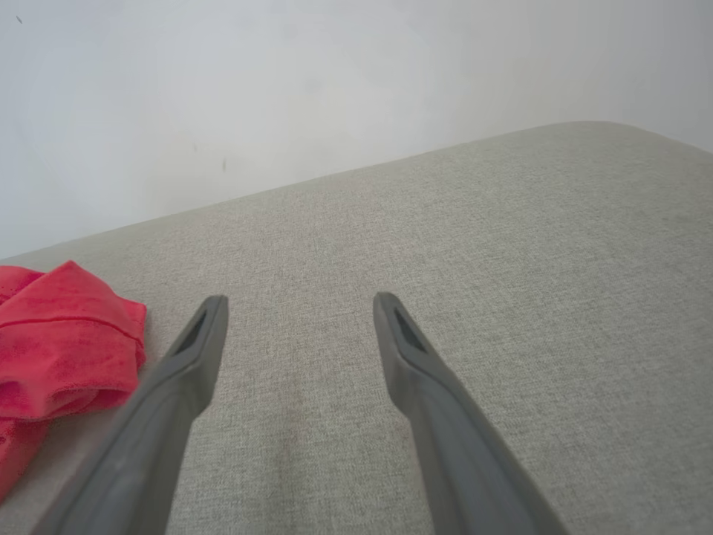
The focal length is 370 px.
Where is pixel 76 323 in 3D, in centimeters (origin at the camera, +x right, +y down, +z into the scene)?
(-13.0, 2.6, 15.2)

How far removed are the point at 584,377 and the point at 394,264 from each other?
0.116 metres

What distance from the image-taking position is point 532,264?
220mm

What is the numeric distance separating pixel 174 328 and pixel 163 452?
170mm

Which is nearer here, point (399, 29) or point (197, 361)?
point (197, 361)

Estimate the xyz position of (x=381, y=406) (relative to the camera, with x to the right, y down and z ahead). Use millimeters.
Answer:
(12, 62, 158)

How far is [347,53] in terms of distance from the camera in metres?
0.502

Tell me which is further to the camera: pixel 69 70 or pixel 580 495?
pixel 69 70

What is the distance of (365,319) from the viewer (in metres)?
0.200

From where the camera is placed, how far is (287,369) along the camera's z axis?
179mm

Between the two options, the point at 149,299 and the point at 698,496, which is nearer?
the point at 698,496

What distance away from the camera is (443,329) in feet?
0.618

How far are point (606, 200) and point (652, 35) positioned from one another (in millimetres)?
449

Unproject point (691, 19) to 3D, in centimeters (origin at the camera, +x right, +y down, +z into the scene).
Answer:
(45.6, -33.8, 53.2)

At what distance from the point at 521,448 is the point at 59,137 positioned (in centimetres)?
66.8

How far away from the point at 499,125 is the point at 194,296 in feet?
1.703

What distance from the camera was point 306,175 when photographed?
57.4 cm

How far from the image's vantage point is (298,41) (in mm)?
486

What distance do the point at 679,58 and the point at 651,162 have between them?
15.46 inches

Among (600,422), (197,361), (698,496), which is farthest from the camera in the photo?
(600,422)

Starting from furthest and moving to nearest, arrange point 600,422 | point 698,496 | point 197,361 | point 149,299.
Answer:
point 149,299 > point 600,422 > point 698,496 > point 197,361

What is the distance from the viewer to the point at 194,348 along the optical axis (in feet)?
0.275

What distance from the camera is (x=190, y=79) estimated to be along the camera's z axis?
0.487 metres
